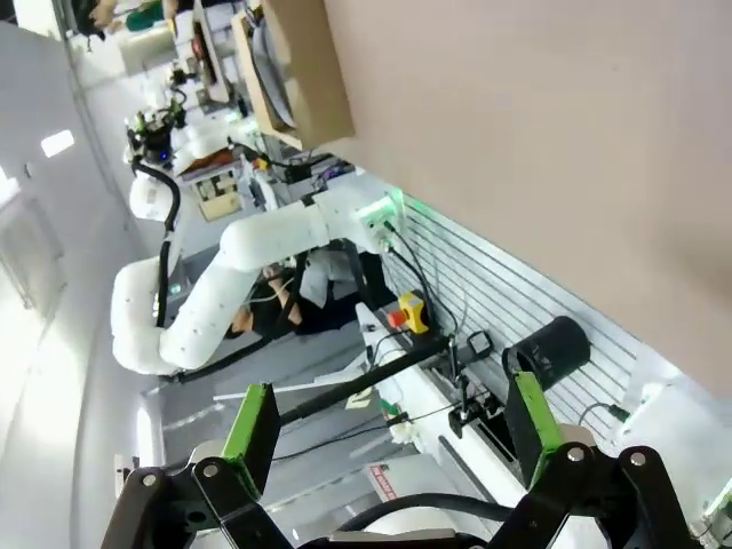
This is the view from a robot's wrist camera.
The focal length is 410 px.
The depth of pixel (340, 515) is 242 cm.
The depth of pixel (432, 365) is 98 cm.
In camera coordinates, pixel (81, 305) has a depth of 307 cm.
